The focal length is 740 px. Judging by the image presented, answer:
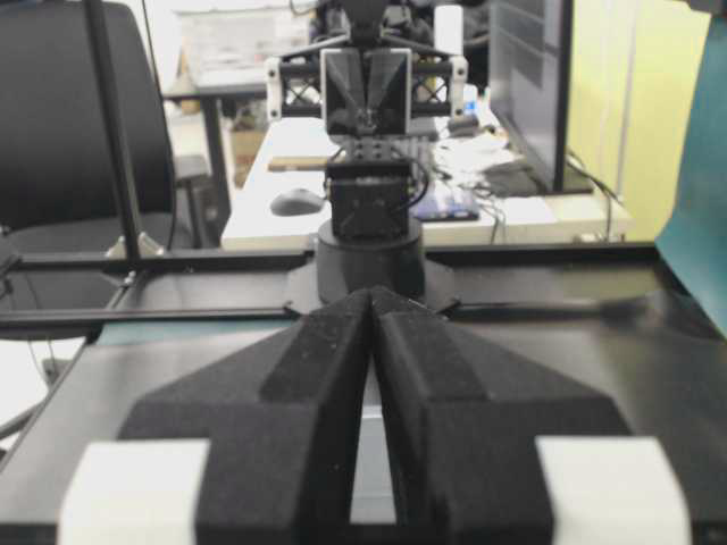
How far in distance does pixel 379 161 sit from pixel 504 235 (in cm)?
43.4

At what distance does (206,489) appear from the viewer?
0.253 ft

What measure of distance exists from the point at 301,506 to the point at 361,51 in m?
0.599

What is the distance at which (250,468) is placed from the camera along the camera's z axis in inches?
3.03

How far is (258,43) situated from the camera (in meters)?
2.066

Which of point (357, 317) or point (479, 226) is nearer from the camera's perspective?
point (357, 317)

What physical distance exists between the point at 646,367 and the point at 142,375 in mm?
475

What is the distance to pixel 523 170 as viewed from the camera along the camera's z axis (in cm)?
132.2

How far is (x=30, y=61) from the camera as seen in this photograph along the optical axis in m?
1.585

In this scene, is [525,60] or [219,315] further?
[525,60]

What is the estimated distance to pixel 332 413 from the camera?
9.1 cm

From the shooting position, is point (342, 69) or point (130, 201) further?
point (130, 201)

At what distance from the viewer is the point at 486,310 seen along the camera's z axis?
78.4 cm

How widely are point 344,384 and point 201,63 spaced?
212.1 centimetres

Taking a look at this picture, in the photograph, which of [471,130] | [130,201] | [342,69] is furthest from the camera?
[471,130]

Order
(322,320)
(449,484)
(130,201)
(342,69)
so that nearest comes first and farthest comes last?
(449,484)
(322,320)
(342,69)
(130,201)

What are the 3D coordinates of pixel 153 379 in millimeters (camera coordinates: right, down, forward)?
(-194, 92, 699)

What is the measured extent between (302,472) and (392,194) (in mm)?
689

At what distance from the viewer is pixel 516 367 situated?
0.097m

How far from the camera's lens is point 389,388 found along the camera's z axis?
133 millimetres

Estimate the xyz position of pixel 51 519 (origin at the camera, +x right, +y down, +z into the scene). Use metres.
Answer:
(-0.225, 0.174, 0.541)

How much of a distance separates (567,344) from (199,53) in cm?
165.0

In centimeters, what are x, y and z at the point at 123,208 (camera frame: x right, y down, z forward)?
(-28.6, -9.1, 89.5)
